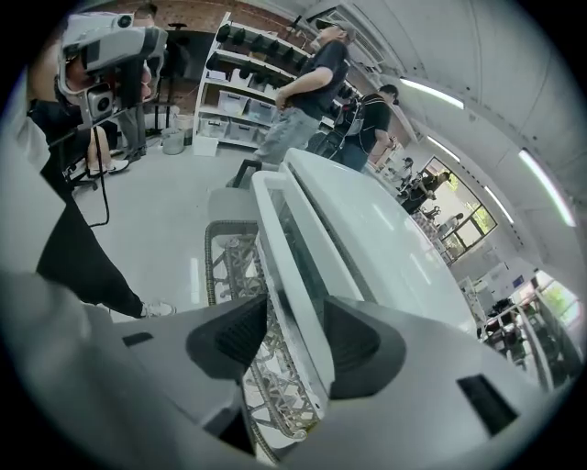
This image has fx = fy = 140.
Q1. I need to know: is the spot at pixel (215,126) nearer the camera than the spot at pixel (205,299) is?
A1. no

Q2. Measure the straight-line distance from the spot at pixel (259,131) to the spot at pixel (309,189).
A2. 267.8 cm

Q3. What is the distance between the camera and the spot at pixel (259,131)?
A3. 210.2 cm

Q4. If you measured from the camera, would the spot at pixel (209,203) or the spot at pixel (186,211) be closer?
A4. the spot at pixel (209,203)

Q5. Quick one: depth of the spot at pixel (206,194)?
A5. 130.6 cm

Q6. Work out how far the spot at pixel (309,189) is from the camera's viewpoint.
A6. 13.5 cm

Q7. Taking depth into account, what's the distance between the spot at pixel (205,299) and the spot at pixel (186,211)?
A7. 81.6 cm

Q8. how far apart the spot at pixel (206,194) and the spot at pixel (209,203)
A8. 83.1 cm

